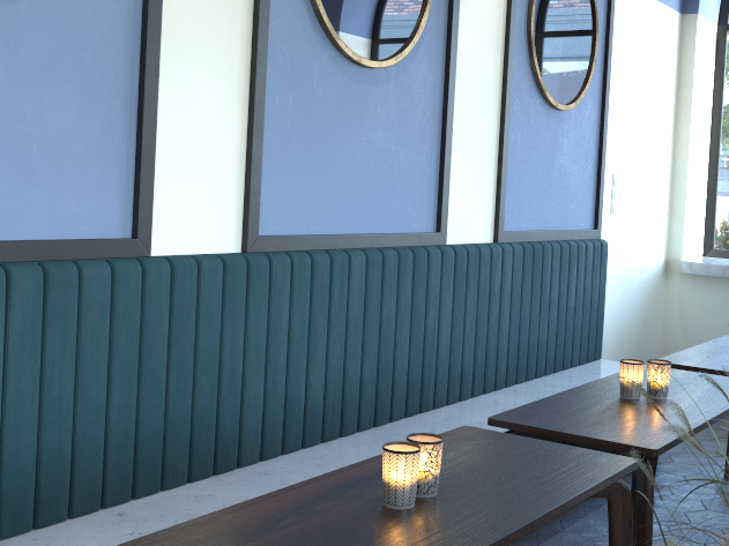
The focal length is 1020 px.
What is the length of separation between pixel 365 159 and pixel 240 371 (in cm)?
104

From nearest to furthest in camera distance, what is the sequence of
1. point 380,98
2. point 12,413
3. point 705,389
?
point 12,413 → point 705,389 → point 380,98

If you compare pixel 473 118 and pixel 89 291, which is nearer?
pixel 89 291

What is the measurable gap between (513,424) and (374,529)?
100 centimetres

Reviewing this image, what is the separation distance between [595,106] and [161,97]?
11.0 ft

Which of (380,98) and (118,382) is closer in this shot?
(118,382)

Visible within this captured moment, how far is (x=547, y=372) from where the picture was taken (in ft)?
17.5

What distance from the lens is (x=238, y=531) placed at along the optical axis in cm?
191

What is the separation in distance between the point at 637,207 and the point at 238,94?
3785mm

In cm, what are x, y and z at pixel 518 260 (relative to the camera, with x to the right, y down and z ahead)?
(74, -6, 493)

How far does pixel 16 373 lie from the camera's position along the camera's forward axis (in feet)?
8.70

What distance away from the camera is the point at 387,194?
4092 millimetres

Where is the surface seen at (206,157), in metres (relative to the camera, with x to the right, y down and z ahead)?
(-0.50, -0.36, 3.23)

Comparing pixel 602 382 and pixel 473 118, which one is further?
pixel 473 118

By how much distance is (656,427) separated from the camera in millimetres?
2895

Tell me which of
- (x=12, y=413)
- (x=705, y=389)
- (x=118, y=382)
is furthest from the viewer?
(x=705, y=389)

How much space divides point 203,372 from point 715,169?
5159 millimetres

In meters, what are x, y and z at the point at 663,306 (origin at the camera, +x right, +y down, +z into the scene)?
(2.07, 0.23, 7.03)

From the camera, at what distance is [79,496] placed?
286 cm

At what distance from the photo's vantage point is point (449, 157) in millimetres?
4417

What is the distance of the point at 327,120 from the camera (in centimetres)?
372

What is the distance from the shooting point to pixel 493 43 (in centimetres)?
470

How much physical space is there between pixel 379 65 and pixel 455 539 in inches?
93.8
